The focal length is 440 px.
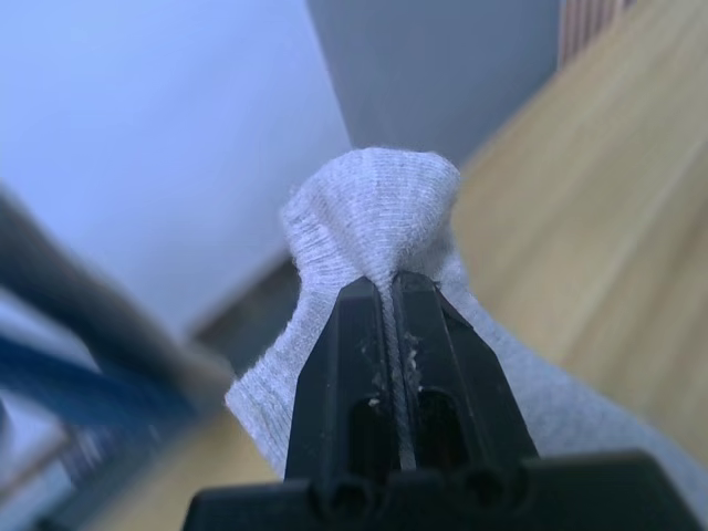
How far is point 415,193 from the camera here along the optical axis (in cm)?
11.3

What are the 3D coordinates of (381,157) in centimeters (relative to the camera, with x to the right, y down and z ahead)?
(0.7, -2.9, 11.9)

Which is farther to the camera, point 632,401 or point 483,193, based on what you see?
point 483,193

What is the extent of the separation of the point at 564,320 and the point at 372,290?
14.0 centimetres

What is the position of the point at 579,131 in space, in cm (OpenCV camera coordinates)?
(14.8, -8.8, 28.9)

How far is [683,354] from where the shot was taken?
0.179 m

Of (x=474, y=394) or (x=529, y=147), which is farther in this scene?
(x=529, y=147)

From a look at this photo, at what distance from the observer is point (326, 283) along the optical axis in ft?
0.372

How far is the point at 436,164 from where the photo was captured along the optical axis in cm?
11.9

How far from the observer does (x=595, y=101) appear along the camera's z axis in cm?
30.6

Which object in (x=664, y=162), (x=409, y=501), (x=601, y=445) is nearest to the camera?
(x=409, y=501)

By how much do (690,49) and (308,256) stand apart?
368mm

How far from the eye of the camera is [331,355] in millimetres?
74

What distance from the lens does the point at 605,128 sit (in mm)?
285

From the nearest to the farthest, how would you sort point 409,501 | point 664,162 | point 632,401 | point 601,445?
point 409,501
point 601,445
point 632,401
point 664,162

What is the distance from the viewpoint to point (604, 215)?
0.782 feet

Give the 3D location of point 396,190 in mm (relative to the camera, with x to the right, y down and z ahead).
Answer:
(10, -19, 112)

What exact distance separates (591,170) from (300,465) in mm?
266

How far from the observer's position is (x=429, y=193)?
0.114m

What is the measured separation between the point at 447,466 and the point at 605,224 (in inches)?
8.54

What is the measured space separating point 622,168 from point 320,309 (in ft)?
0.768

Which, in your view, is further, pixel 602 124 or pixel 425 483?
pixel 602 124

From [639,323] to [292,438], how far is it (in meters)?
0.186
